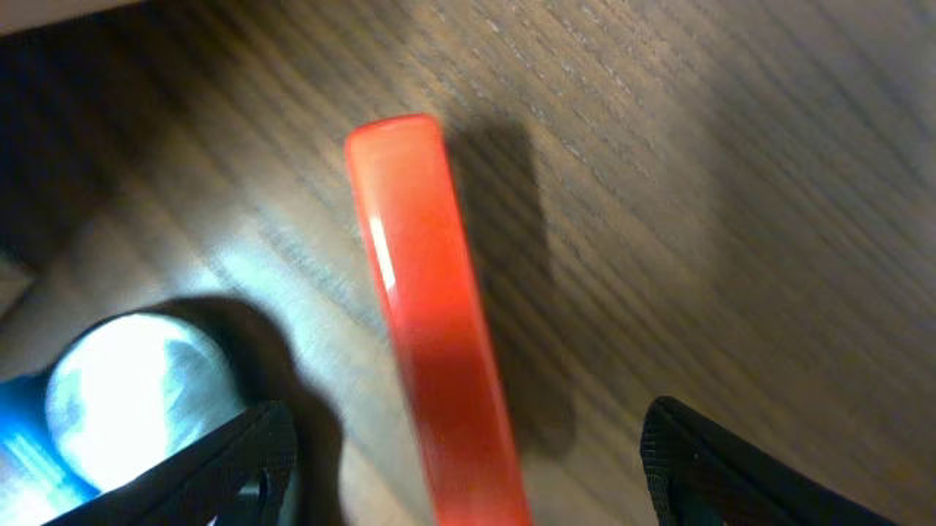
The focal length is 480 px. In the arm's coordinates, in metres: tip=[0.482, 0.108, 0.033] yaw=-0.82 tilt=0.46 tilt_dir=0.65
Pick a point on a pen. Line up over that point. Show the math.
Pen: pixel (432, 351)
Spot straight below the gripper: (461, 424)
Offset right in the picture: about -0.006 m
Offset up in the picture: about 0.015 m
Picture right, in the arm's axes = (cos(yaw), sin(yaw)) = (cos(-0.82), sin(-0.82)) = (0.682, -0.731)
Picture up, in the arm's axes = (-sin(yaw), cos(yaw)) = (0.731, 0.682)
Move = offset right * picture right + offset up * picture up = -0.006 * (0.682, -0.731) + 0.015 * (0.731, 0.682) = (0.007, 0.015) m
Goal = tip + move = (0.482, 0.108) + (0.007, 0.015) = (0.489, 0.123) m
Length of the move = sqrt(0.007^2 + 0.015^2) = 0.017 m
Lined up to begin with (within 0.02 m)? 0.017 < 0.02, so yes
